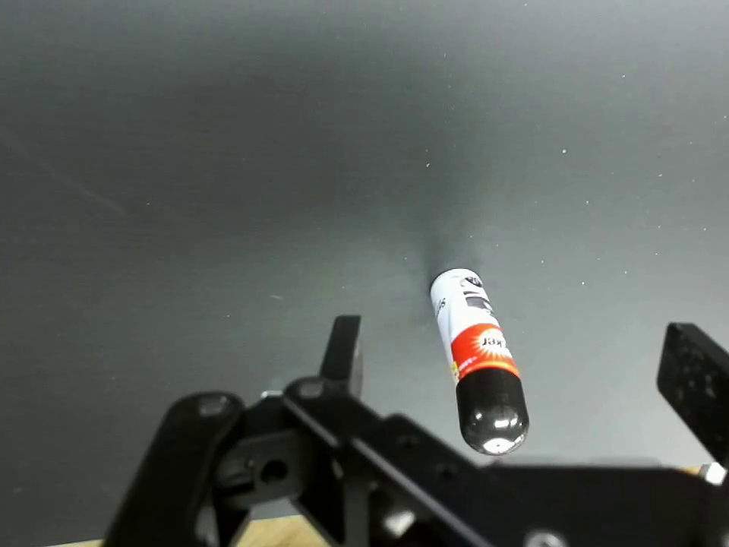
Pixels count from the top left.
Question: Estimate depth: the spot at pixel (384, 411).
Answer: around 64.8 cm

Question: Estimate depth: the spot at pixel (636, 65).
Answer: around 43.9 cm

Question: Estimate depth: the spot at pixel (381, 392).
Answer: around 62.9 cm

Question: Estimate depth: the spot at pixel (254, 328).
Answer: around 56.5 cm

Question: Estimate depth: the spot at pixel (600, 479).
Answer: around 9.1 cm

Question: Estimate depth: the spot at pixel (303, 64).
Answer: around 42.8 cm

